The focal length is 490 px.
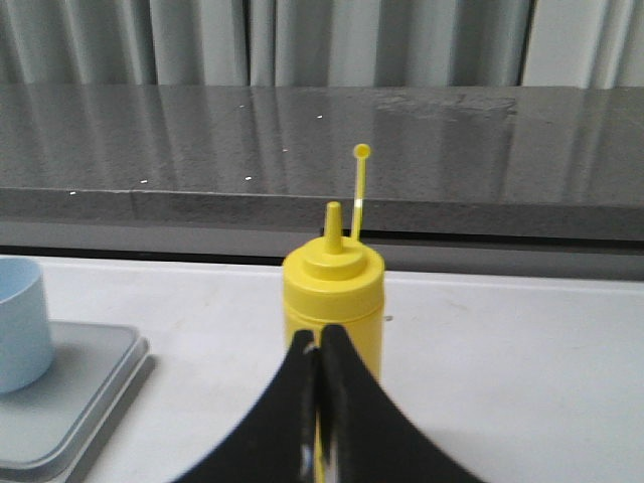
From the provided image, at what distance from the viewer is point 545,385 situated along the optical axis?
425 millimetres

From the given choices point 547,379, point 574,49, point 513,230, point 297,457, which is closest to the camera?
point 297,457

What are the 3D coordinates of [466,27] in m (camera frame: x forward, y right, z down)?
(1.045, 0.308, -0.423)

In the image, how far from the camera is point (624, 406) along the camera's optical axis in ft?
1.324

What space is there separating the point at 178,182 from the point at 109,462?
33.4 centimetres

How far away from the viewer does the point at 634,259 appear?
0.548 meters

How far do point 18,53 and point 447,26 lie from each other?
0.984 metres

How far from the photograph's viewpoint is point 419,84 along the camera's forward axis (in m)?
1.139

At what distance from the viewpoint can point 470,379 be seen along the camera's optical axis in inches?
17.11

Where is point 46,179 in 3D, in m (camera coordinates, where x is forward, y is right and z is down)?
(0.620, -0.338, -0.063)

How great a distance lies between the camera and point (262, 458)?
0.214 feet

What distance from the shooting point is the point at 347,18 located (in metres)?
1.087

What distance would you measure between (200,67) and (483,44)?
63.6cm

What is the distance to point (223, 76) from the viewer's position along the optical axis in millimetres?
1139

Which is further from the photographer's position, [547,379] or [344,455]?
[547,379]

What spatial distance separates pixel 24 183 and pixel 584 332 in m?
0.646

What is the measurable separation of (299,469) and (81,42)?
1.291 m

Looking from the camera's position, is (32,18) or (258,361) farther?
(32,18)

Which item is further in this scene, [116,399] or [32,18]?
[32,18]

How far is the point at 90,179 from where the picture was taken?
618 millimetres

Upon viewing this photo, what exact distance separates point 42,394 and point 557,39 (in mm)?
1066

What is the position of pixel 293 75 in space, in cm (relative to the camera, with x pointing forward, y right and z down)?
(112.8, -5.8, -35.0)

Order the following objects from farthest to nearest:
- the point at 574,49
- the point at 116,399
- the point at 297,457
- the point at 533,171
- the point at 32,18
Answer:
the point at 32,18 → the point at 574,49 → the point at 533,171 → the point at 116,399 → the point at 297,457
